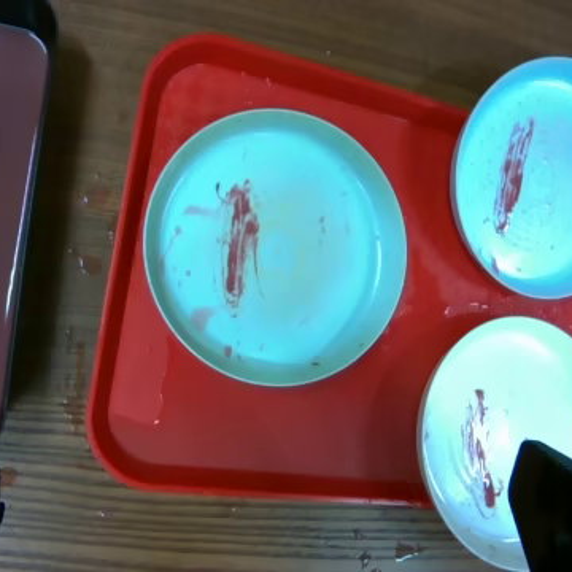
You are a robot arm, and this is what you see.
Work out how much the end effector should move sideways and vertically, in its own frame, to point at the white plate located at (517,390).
The sideways and vertical offset from the gripper's axis to the white plate located at (517,390) is 21.3 cm to the right and 18.6 cm down.
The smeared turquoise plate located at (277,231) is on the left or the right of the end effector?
Right, as far as I can tell.
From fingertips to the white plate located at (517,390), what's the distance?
About 38.8 cm straight-line.
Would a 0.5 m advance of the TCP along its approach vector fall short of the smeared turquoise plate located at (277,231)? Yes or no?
No.
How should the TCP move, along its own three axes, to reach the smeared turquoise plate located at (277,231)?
You'd move 1.6 cm to the right, 5.2 cm down and 27.2 cm forward.
